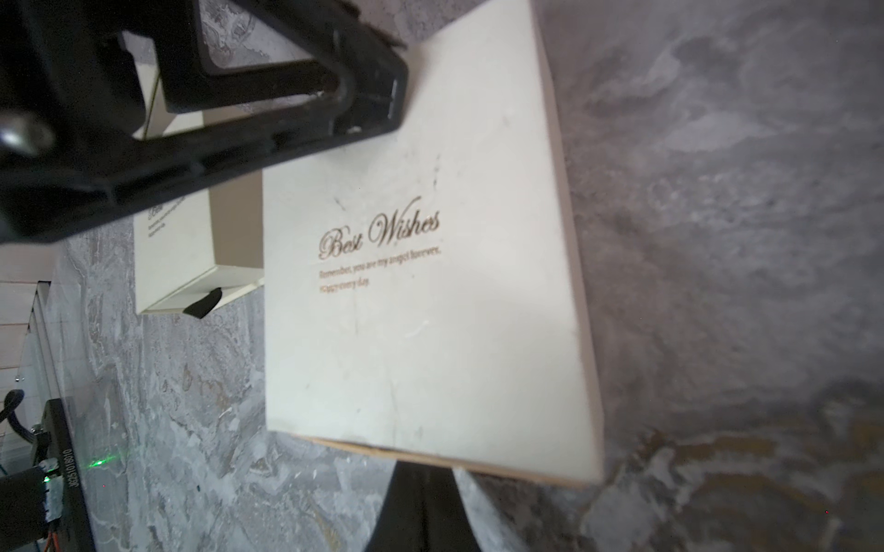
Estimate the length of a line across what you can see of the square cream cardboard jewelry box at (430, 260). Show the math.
Actual span ≈ 9.8 cm
Opposite edges: (425, 41), (435, 464)
Span in pixels = √((435 - 425)² + (464 - 41)²) = 423 px
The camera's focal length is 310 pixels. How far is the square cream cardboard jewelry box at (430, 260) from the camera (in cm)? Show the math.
Distance from the camera = focal length × actual span / span in pixels = 310 × 9.8 / 423 = 7.2 cm
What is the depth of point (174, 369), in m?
0.211
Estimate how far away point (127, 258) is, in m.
0.271
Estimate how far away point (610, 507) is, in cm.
7.9
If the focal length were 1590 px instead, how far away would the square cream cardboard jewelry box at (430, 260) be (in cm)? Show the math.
Distance from the camera = focal length × actual span / span in pixels = 1590 × 9.8 / 423 = 36.8 cm
